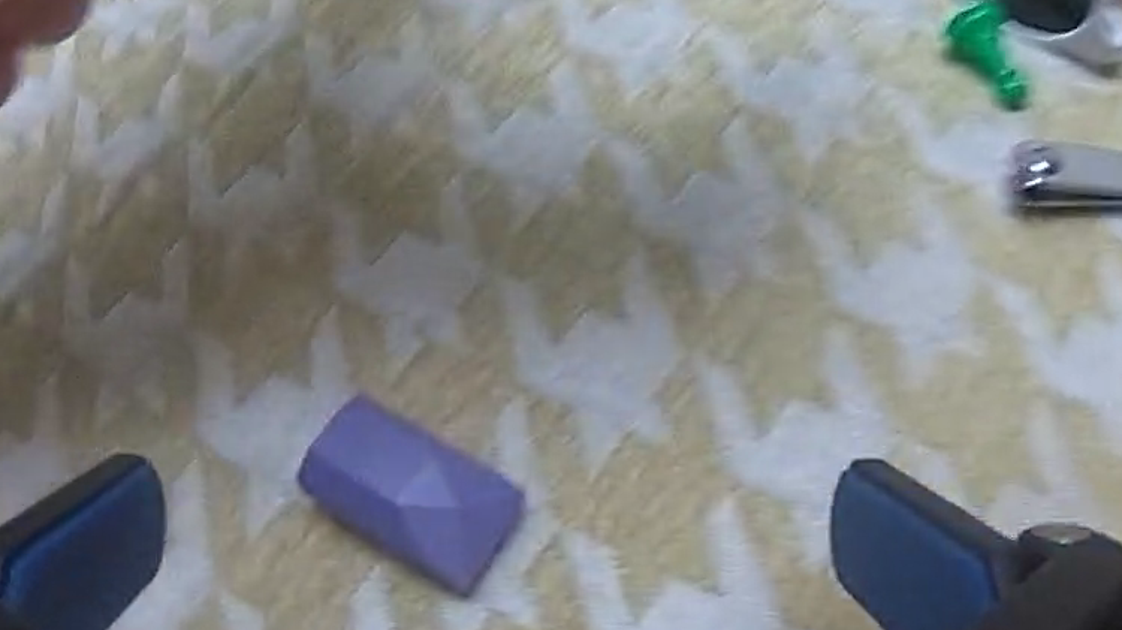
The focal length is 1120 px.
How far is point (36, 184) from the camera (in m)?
0.273
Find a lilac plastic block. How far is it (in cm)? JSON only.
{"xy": [412, 511], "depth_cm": 19.0}
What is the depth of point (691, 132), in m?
0.254
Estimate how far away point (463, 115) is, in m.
0.268
